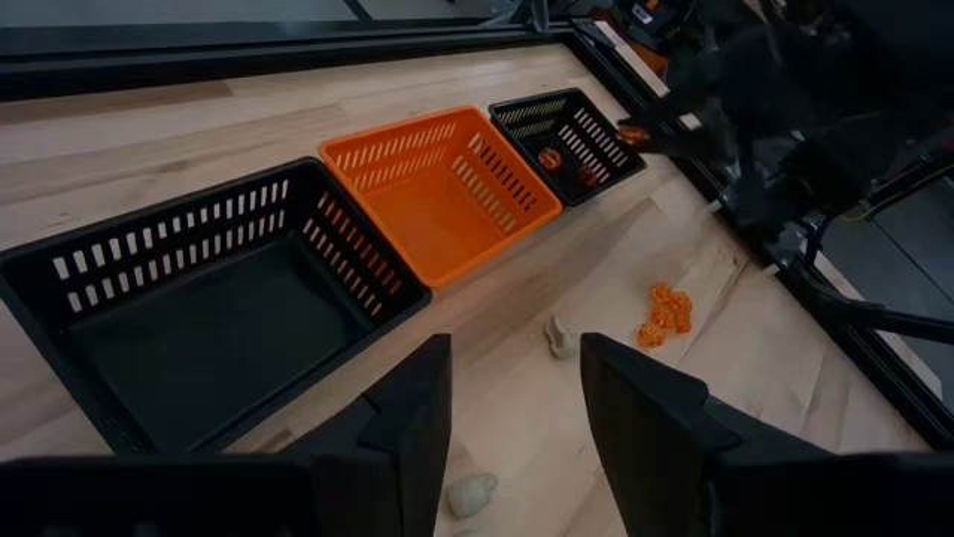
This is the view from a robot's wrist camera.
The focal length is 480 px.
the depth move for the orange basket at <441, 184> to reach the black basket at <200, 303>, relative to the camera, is closer
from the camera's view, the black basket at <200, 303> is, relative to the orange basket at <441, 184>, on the left.
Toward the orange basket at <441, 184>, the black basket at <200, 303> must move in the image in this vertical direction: up.
